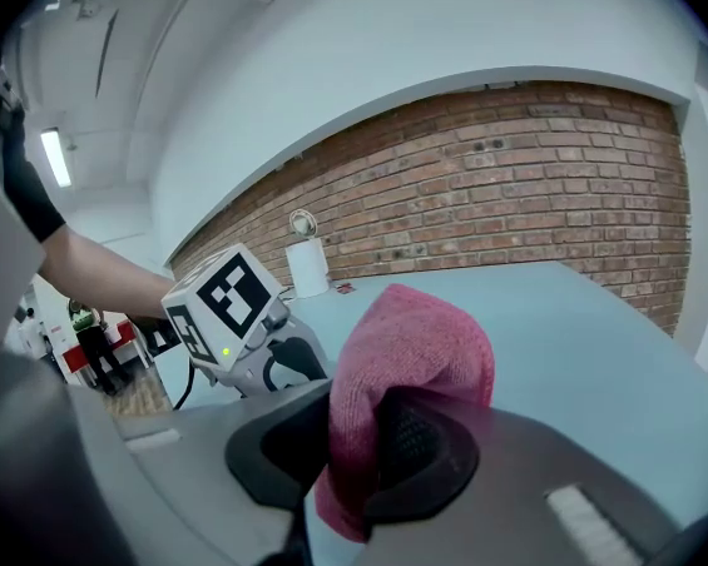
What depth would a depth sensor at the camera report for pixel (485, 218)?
58.2 cm.
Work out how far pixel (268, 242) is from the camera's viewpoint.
115.4 cm.
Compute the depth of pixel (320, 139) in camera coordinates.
73.0 cm.
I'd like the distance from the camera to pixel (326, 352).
33.9 cm.
